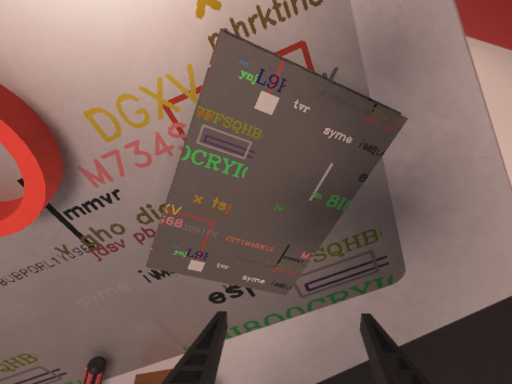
need to line up on the roll of tape @ (x=14, y=135), how much each way
(in cm)
Shift 13.9cm to the left and 6.2cm up.

nearest to the jaws — the book @ (x=266, y=168) or the screwdriver @ (x=92, y=382)?
The book is closer.

From the wrist cam's point of view, where is pixel (x=331, y=154) relative to the gripper's aim, horizontally and vertically, in cm?
That's 2.6cm to the right and 4.5cm up.

What lateral and vertical jog brings the TCP onto the line toward pixel (x=269, y=151), in cm?
Needs 1.3cm to the left and 4.8cm up to point at pixel (x=269, y=151).

